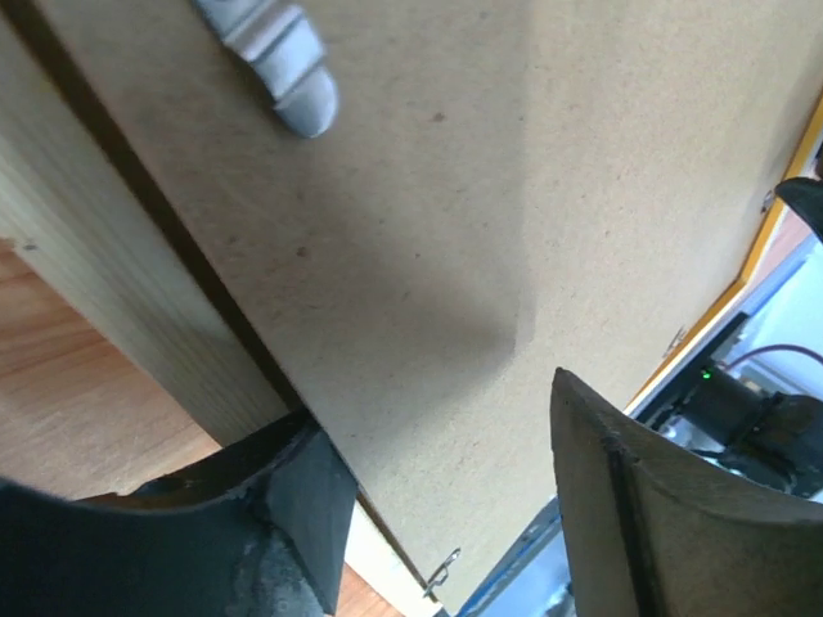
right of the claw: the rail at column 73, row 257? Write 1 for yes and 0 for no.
0
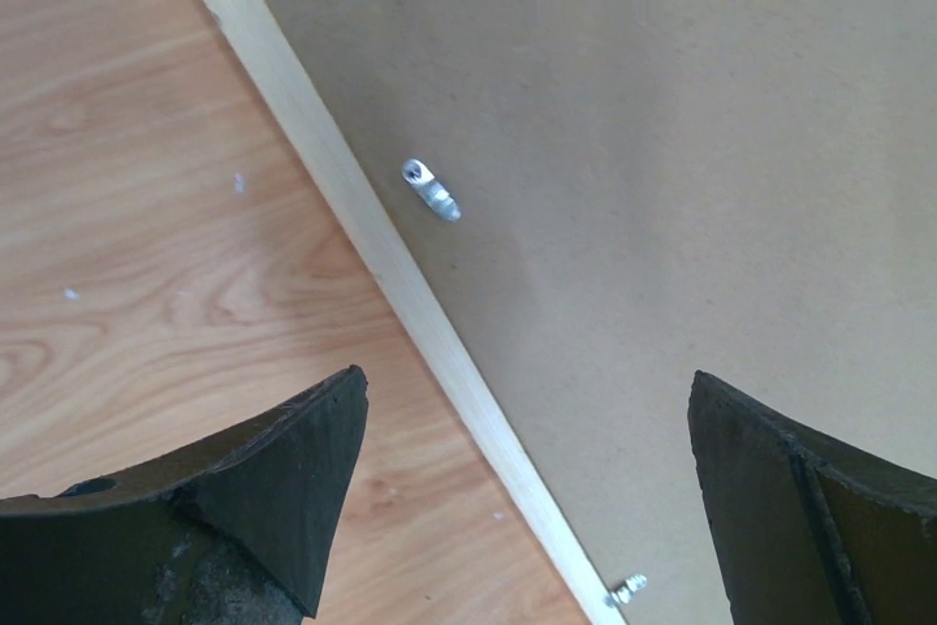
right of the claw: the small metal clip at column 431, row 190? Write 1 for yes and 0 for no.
0
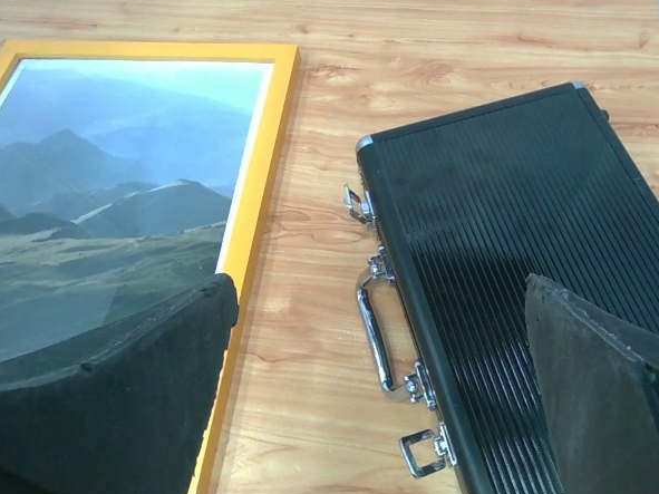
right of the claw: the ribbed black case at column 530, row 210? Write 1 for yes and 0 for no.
1
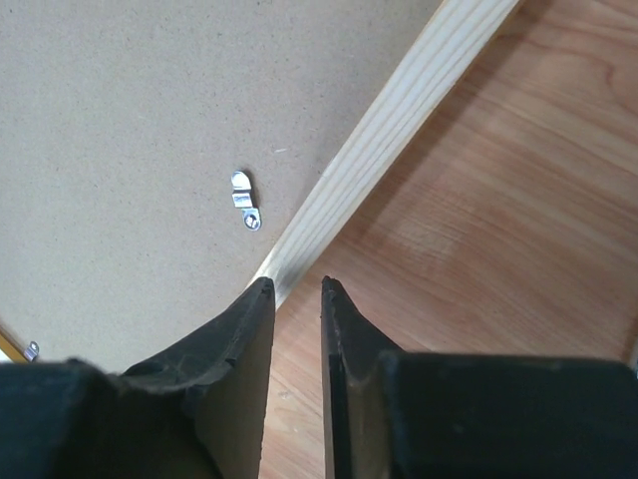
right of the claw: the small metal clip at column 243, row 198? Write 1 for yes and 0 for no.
0
